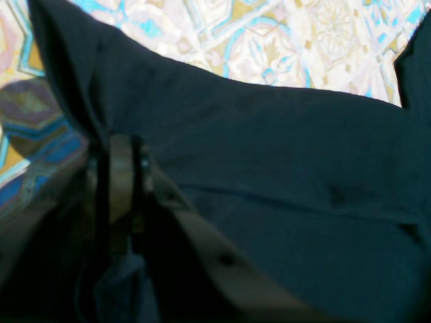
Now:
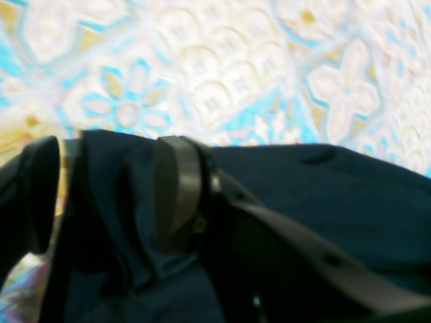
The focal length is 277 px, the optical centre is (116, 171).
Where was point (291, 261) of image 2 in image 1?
on the gripper
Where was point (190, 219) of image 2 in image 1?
on the gripper
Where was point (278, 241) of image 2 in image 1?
on the gripper
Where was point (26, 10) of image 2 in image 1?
out of view
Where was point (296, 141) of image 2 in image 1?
hidden
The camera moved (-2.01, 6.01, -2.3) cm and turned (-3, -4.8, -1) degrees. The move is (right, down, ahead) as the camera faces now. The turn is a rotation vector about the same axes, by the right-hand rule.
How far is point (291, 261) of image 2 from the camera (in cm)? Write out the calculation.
Match in image 1: it moves with the camera, so can't triangulate
Depth by eye: about 6.0 cm
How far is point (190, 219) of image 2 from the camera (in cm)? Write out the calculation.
Match in image 1: it moves with the camera, so can't triangulate
Depth by eye: about 8.7 cm
